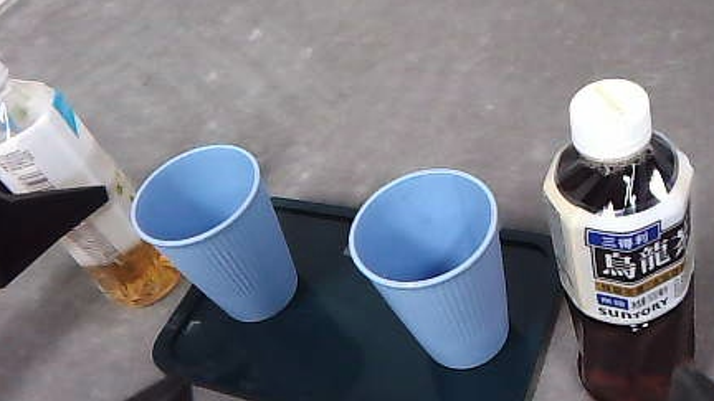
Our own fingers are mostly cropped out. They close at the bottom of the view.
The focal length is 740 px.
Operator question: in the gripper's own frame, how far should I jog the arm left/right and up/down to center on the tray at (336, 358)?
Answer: The sideways and vertical offset from the gripper's axis to the tray at (336, 358) is 6.2 cm left and 19.0 cm down.
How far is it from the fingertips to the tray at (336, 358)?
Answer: Around 37.2 cm, I'd say.
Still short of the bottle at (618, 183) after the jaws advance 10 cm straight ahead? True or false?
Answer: true
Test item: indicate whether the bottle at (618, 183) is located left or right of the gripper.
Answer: It's right for the bottle at (618, 183).
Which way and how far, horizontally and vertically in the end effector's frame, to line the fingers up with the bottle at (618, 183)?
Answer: It's 7.4 cm right and 2.4 cm down in the gripper's frame.
